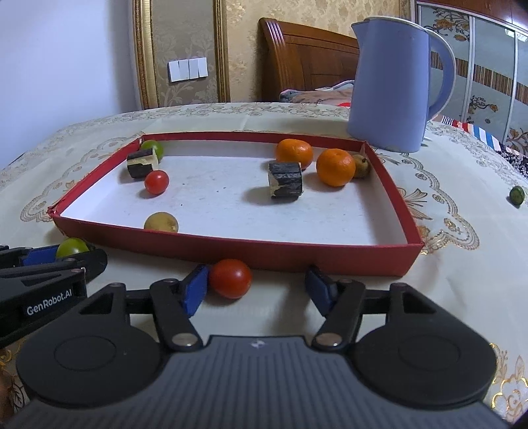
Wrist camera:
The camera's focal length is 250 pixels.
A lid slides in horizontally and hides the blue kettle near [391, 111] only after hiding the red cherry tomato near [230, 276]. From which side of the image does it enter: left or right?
Left.
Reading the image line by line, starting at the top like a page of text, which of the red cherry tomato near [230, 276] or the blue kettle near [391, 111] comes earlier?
The blue kettle.
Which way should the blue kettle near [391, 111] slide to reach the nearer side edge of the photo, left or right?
Right.
